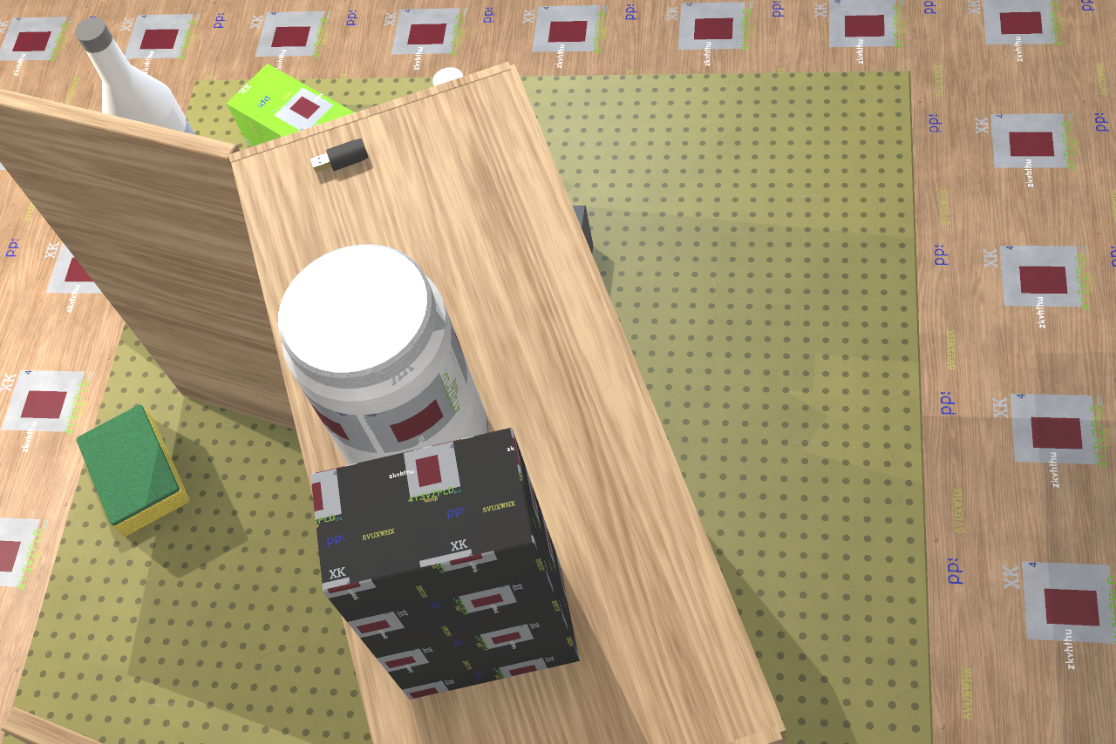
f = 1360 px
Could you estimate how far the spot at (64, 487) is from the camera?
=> 7.4 feet.
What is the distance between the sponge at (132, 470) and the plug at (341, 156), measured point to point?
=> 1.9 feet.
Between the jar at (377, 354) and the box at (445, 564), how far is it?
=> 0.4 feet.
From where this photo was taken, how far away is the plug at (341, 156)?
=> 3.0 feet.
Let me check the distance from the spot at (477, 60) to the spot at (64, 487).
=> 3.5 feet.
